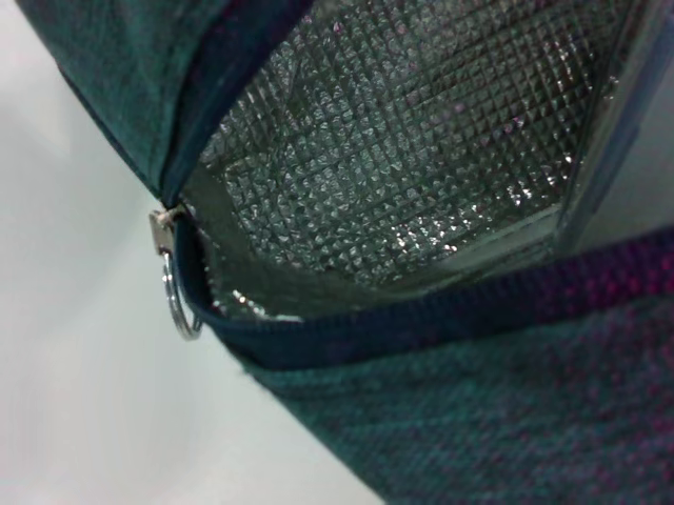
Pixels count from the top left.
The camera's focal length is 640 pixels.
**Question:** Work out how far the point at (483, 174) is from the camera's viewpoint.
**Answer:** Approx. 0.233 metres

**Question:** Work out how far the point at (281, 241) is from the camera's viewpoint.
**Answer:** Approx. 0.231 metres

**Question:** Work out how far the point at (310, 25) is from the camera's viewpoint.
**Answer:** Approx. 0.238 metres

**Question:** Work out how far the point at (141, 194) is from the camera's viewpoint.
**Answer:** Approx. 0.227 metres

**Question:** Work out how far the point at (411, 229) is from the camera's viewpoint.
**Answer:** Approx. 0.231 metres

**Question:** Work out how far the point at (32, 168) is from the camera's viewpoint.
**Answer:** Approx. 0.232 metres

